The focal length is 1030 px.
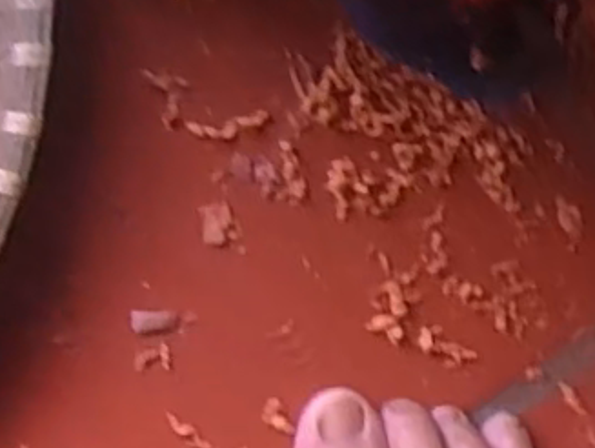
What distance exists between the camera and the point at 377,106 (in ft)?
1.07

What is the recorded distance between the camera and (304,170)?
0.32 metres

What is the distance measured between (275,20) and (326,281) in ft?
0.27

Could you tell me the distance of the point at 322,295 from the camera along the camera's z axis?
328 mm

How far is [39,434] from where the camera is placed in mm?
304

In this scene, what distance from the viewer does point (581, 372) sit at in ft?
1.16

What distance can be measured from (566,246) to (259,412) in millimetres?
116

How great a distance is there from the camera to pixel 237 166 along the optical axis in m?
0.32

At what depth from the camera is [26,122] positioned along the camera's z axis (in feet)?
0.88

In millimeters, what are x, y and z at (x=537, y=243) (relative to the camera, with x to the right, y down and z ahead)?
(78, 6, 346)

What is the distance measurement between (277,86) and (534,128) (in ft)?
0.28

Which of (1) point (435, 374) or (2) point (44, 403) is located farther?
(1) point (435, 374)

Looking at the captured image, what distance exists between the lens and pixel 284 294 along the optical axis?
0.33 meters

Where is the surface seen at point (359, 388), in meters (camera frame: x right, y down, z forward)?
(0.019, 0.053, 0.331)

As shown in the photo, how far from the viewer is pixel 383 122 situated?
0.33 meters

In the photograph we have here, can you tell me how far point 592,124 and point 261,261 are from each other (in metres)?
0.12

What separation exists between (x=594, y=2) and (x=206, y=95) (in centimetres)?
12.2

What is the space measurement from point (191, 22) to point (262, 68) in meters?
0.03

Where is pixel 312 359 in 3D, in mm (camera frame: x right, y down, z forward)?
(4, 43, 326)
